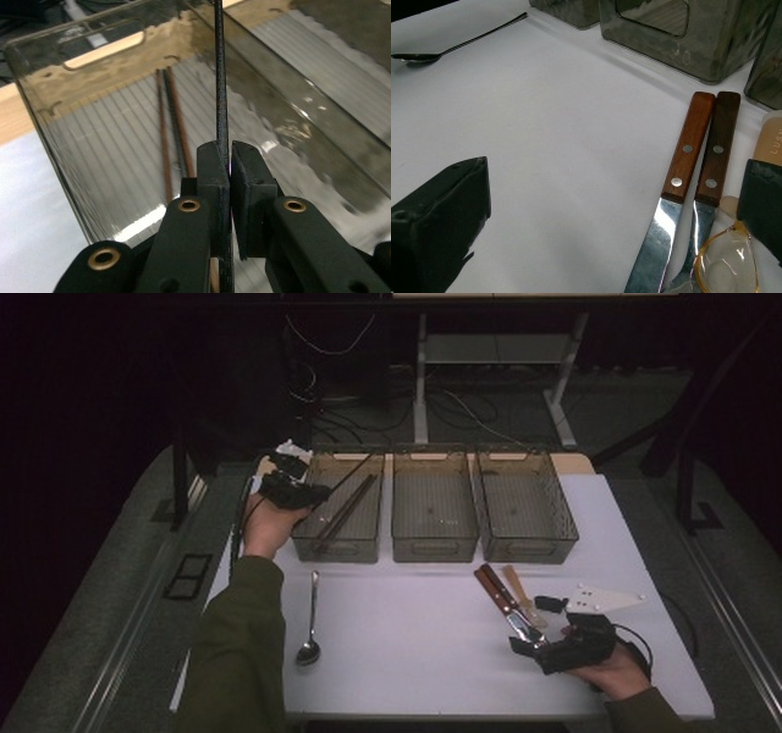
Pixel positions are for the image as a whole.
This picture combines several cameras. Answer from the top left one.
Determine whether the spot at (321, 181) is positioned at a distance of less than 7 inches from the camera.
Nope

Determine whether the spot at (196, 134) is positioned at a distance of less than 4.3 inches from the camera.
Nope

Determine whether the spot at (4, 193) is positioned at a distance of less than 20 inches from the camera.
Yep

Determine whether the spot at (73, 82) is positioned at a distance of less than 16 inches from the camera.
Yep

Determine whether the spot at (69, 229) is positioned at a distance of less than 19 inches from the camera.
Yep

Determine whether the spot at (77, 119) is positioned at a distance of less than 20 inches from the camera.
Yep

